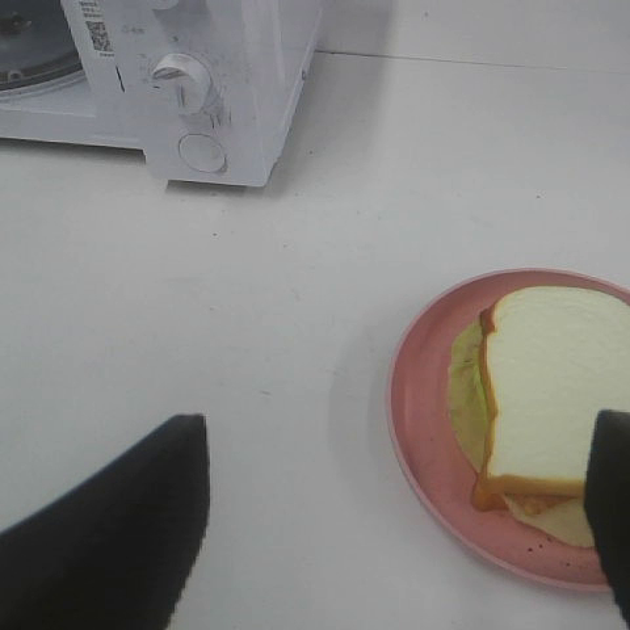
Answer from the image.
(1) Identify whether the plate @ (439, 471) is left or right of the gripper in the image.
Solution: right
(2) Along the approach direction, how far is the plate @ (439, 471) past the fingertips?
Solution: 0.209 m
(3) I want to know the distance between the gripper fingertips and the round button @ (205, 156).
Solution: 0.432 m
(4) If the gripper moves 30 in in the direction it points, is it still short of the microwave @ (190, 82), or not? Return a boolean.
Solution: false
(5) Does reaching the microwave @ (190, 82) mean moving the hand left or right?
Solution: left
